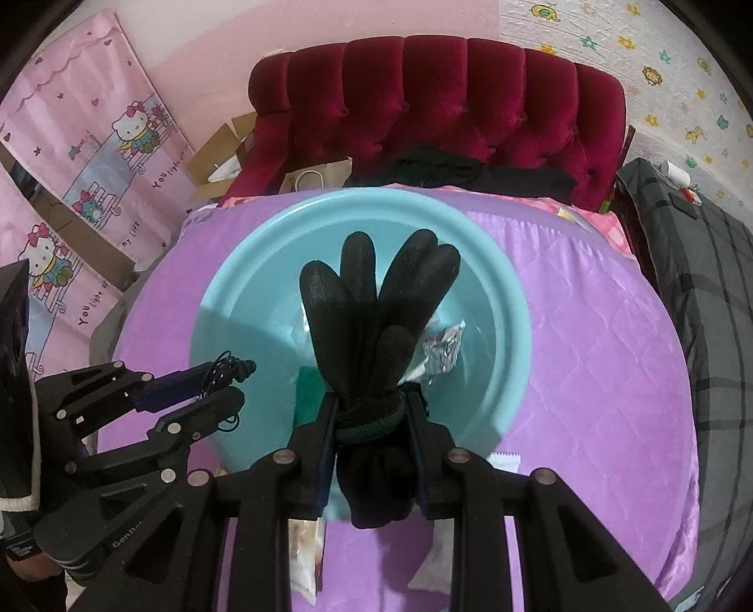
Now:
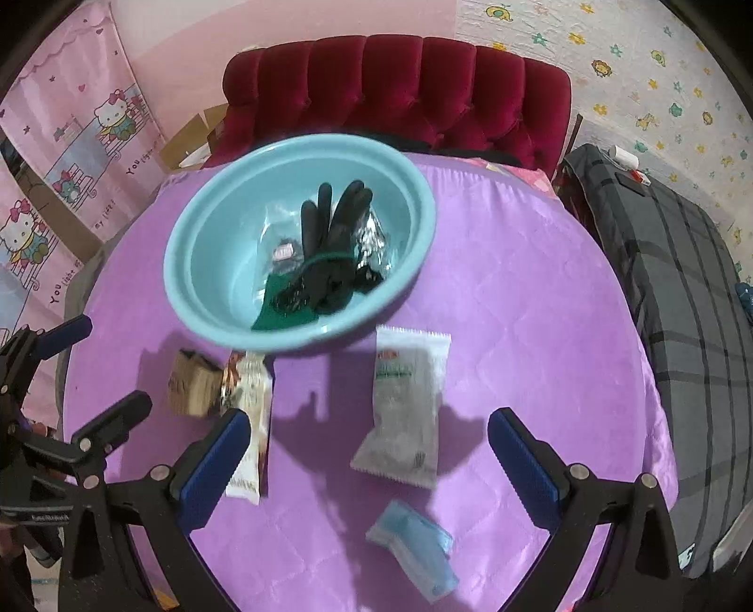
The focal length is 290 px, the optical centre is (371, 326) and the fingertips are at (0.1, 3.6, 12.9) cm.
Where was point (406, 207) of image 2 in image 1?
[489, 311]
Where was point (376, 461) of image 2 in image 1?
[434, 584]
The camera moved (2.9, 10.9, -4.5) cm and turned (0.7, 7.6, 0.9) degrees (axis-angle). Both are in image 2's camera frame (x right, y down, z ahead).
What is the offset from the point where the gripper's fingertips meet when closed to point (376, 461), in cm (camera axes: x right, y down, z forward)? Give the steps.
Same point in image 1: (434, 584)
Lens distortion: too large to triangulate
Estimated depth: about 21.6 cm
Right of the camera: about 0.4 cm
Down from the camera: about 10.9 cm
From the fingertips = (right, down, depth) - fingertips = (0.4, 10.9, 21.6) - (0.1, 3.6, 12.9) = (0.3, 7.3, 8.7) cm
Would the fingertips close on that exact spot? no
